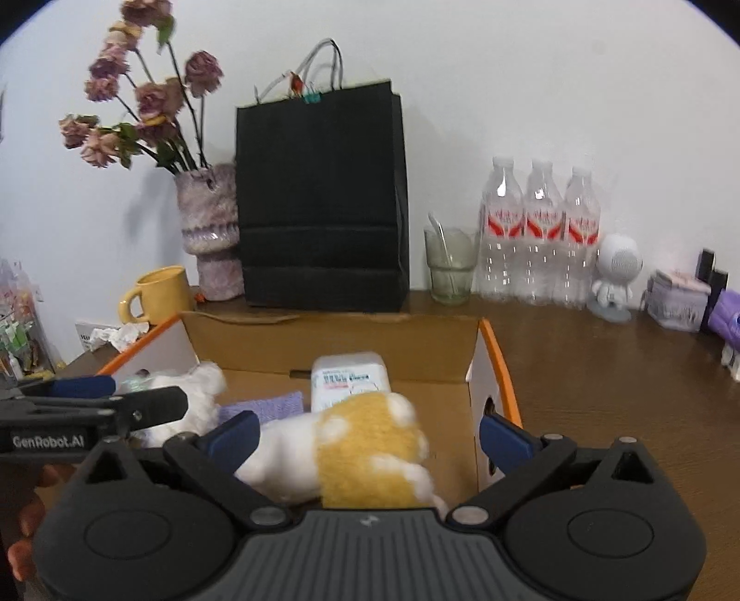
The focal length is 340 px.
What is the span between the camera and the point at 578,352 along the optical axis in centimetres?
37.4

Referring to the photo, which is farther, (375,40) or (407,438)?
(375,40)

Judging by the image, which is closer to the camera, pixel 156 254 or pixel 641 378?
pixel 641 378

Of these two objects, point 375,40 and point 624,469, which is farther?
point 375,40

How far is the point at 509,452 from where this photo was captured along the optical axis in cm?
10.4

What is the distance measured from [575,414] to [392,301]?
0.955ft

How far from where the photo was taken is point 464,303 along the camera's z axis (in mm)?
520

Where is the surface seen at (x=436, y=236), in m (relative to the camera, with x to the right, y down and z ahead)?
(0.102, -0.150, 0.514)

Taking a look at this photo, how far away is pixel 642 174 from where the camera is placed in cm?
39.1

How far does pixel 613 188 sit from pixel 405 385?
0.470 metres

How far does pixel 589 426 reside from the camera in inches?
10.22

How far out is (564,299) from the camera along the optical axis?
1.630ft

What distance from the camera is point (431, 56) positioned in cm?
40.4

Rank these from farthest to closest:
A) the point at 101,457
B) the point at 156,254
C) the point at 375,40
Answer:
1. the point at 156,254
2. the point at 375,40
3. the point at 101,457

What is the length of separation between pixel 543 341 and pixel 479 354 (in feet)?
0.556

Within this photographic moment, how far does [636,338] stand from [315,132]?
0.545 meters

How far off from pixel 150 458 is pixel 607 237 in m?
0.588

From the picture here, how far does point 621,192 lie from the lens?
419 mm

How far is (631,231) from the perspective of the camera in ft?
1.448

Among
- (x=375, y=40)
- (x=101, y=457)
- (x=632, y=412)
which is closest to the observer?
(x=101, y=457)

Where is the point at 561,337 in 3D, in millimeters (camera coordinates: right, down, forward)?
(253, 6, 410)

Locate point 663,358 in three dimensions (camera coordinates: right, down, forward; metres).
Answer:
(0.398, 0.035, 0.342)

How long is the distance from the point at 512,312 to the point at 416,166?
273mm
